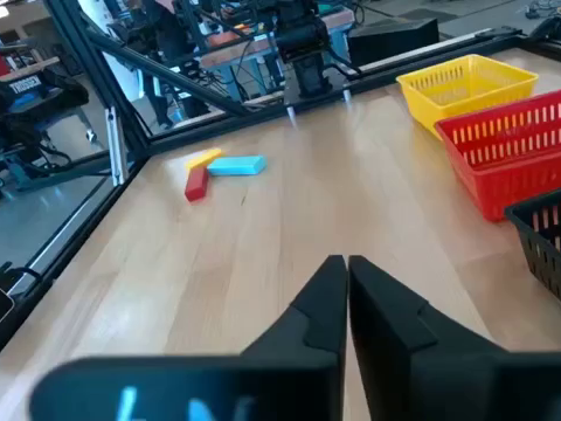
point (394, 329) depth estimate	6.3 cm
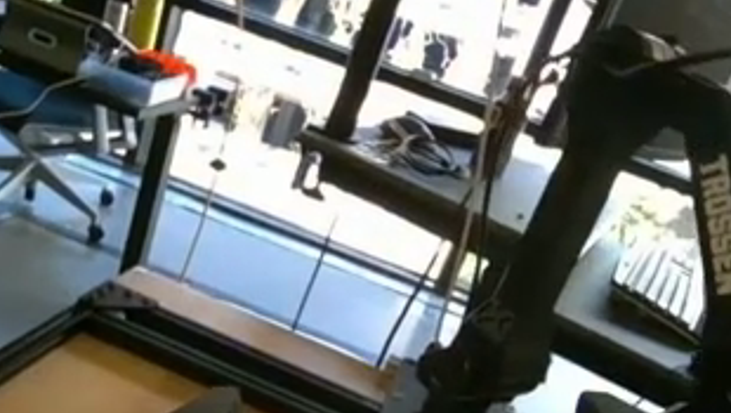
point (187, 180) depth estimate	358.8 cm
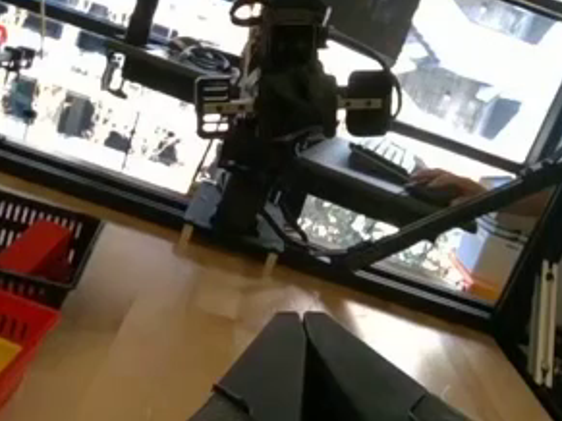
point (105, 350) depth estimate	46.0 cm
